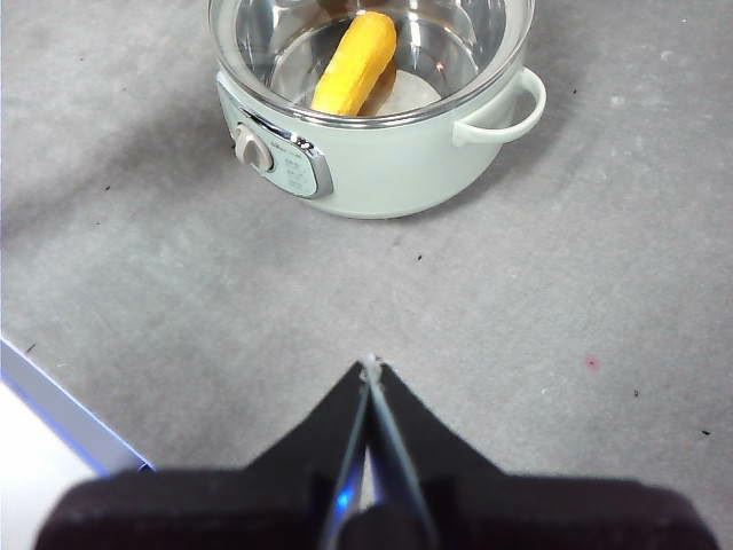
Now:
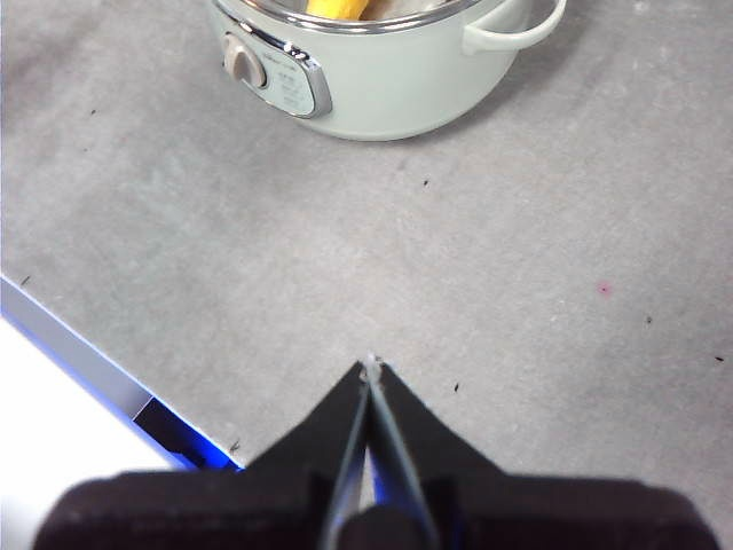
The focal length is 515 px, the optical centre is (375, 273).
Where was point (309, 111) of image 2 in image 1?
[312, 192]
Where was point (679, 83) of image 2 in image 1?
[654, 169]
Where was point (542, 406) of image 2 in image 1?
hidden
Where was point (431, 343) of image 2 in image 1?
hidden
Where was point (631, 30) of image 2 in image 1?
[608, 121]
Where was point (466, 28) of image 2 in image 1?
[456, 124]
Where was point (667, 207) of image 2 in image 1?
[648, 284]
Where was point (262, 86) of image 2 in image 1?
[269, 170]
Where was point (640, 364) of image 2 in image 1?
[630, 438]
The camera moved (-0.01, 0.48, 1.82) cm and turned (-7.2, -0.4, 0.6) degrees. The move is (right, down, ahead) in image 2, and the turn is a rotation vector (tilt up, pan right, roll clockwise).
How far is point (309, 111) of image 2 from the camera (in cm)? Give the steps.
In image 1: (312, 192)
Lens distortion: small
Corrected for the turn = (312, 192) rotated by (7.2, 0.4, -0.6) degrees = (313, 125)
Parallax in y = 125 - 111 = 14 px
Pixels from centre = 125 - 273 = -148 px
Depth = (focal length · move down - pixels from centre · move ahead) / parallax = (515 · 0.48 - (-148) · 1.82) / 14 = (247.2 - (-269.36)) / 14 = 516.56 / 14 = 36.9 cm
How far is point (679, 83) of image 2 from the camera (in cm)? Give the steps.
In image 1: (654, 169)
Lens distortion: small
Corrected for the turn = (654, 169) rotated by (7.2, 0.4, -0.6) degrees = (667, 96)
Parallax in y = 96 - 83 = 13 px
Pixels from centre = 96 - 273 = -177 px
Depth = (focal length · move down - pixels from centre · move ahead) / parallax = (515 · 0.48 - (-177) · 1.82) / 13 = (247.2 - (-322.14)) / 13 = 569.34 / 13 = 43.8 cm
